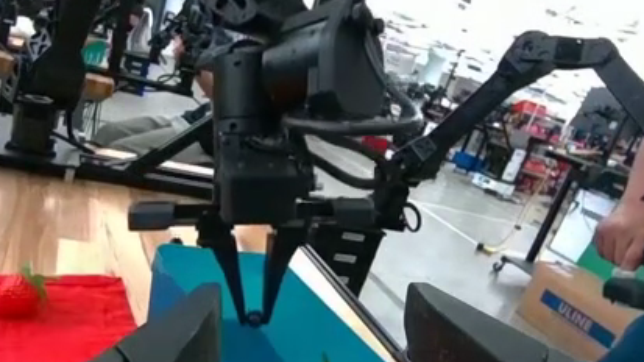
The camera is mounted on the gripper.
Q: Let me know the depth of the strawberry. Measure in millimetres. Tell me briefly.
A: I'd say 389mm.
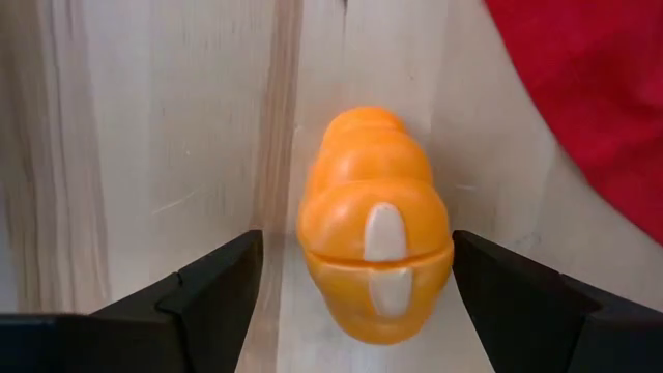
Q: Let me know the depth of the orange toy fruit. Measure in millimetres. Tell me briefly.
A: I'd say 78mm.
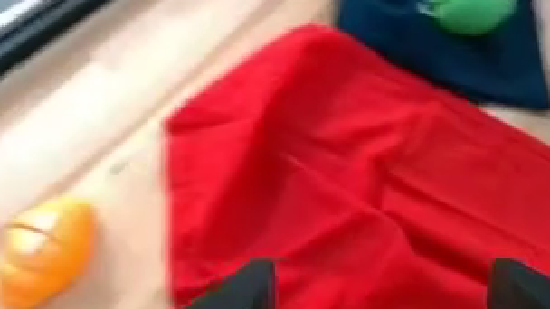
Q: Let me know the depth of the red cloth. Measure in millimetres. Tell me briefly.
A: I'd say 425mm.
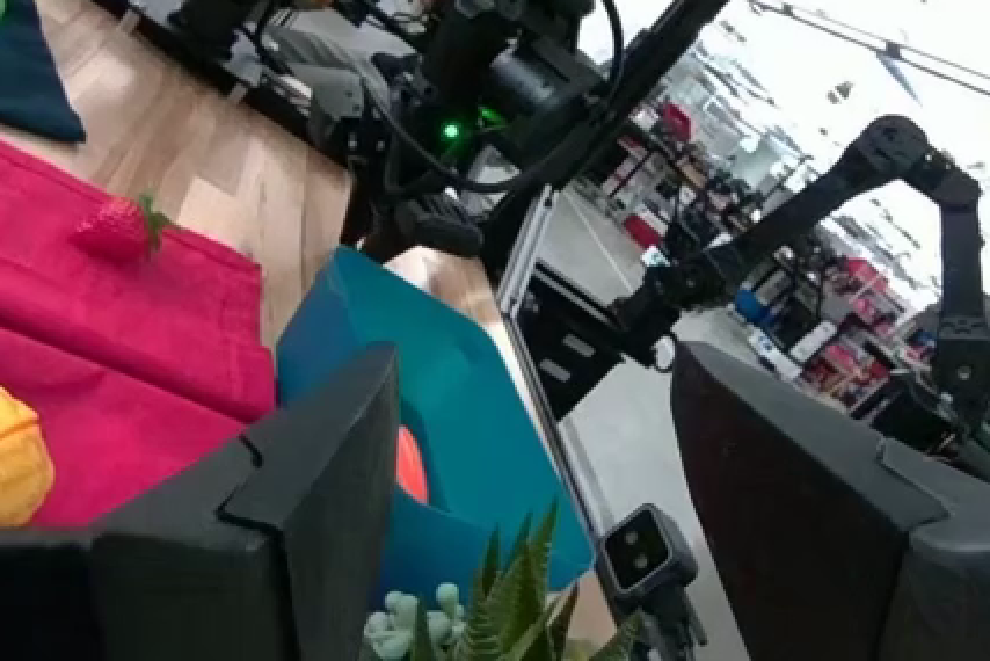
Q: Let me know the depth of the strawberry. Measure in millimetres. Tell me briefly.
A: I'd say 385mm.
